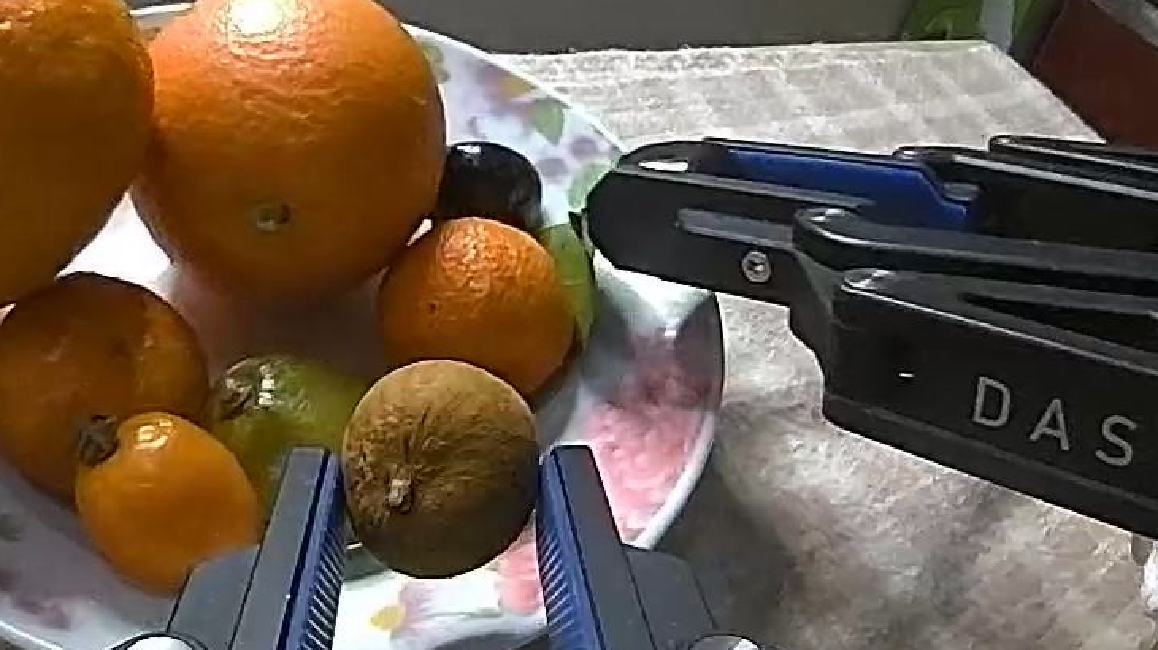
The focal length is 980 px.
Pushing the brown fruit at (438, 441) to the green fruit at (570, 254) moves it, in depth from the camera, farther
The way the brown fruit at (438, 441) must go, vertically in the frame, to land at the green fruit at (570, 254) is up.
